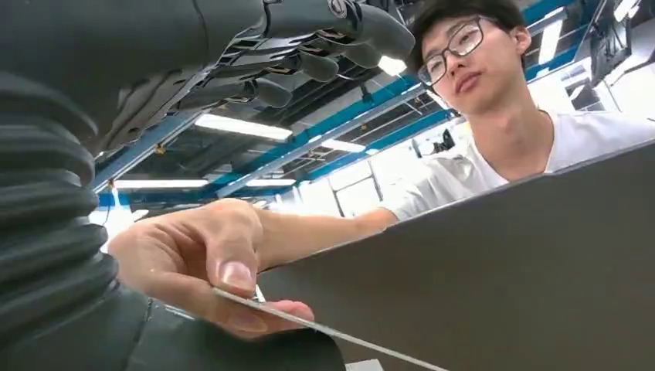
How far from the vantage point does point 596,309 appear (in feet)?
0.62

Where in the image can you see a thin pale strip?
(324, 331)

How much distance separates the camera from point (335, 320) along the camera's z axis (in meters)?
0.27

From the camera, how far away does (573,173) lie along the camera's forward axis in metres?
0.18

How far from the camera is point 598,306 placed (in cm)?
19.0

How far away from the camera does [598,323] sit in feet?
0.63

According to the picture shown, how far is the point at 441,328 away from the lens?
231mm
